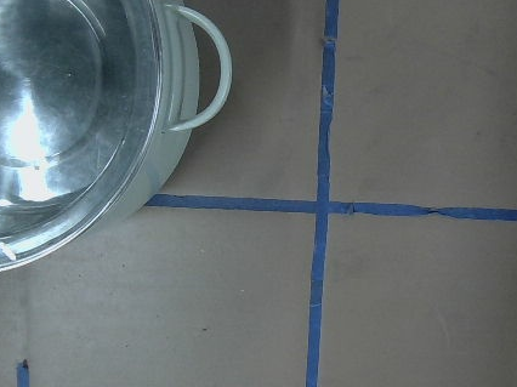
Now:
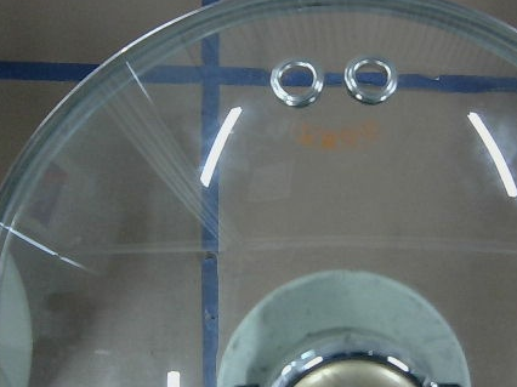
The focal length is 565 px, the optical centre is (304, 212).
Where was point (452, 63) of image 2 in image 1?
out of view
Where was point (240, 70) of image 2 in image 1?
out of view
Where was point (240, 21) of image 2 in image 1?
out of view
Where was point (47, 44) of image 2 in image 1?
out of view
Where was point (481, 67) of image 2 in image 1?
out of view
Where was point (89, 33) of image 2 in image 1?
out of view
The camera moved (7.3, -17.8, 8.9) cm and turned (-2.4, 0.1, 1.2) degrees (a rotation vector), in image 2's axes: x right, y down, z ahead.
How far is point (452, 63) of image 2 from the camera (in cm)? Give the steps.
In image 1: out of view, so can't triangulate
Depth by eye ≈ 31.2 cm
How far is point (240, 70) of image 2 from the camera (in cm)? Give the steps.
In image 1: out of view, so can't triangulate
Depth by eye ≈ 31.2 cm
